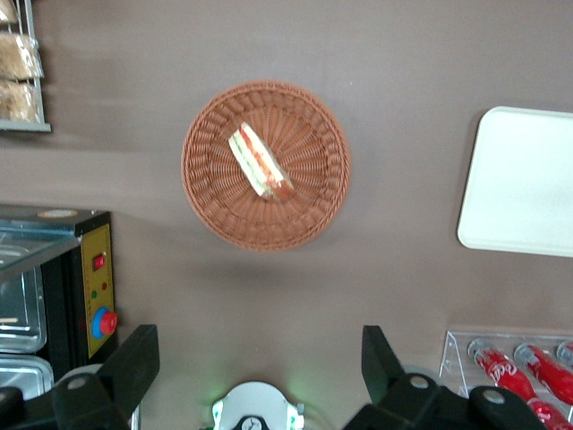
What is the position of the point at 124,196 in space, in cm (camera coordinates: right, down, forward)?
(-32.0, -4.5, 67.2)

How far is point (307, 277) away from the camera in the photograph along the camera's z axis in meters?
0.707

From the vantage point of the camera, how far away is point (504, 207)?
2.199 feet

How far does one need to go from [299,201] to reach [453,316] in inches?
16.09

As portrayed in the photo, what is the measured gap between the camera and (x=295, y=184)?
2.140 ft

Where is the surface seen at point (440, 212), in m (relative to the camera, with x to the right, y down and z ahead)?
(0.297, -0.013, 0.676)

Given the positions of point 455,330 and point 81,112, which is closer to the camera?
point 81,112

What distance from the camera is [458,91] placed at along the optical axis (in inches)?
24.67

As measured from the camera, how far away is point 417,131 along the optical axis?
2.109 feet

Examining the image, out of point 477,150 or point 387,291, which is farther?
point 387,291

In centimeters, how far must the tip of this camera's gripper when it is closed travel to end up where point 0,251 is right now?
49.1

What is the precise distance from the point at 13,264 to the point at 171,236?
28.0 cm

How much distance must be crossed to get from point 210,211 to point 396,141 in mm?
368

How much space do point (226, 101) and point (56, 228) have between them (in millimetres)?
347

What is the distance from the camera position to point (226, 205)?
65.9cm

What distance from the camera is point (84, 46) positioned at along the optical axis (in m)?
0.613

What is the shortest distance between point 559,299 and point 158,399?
88.7 cm

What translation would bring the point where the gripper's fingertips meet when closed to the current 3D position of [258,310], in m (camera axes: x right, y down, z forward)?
(-0.052, 0.137, 0.560)

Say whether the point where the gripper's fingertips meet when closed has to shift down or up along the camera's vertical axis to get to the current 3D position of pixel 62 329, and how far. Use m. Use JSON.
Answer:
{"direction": "down", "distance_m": 0.129}

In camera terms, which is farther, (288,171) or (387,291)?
(387,291)

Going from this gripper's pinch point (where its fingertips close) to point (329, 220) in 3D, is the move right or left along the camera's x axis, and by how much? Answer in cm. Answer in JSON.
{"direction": "right", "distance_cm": 8.5}

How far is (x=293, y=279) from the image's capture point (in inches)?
27.87

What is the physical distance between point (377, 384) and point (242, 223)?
551 mm

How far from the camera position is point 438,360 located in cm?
74.7

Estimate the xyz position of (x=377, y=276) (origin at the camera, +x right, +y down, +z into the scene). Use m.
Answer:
(0.180, 0.115, 0.706)
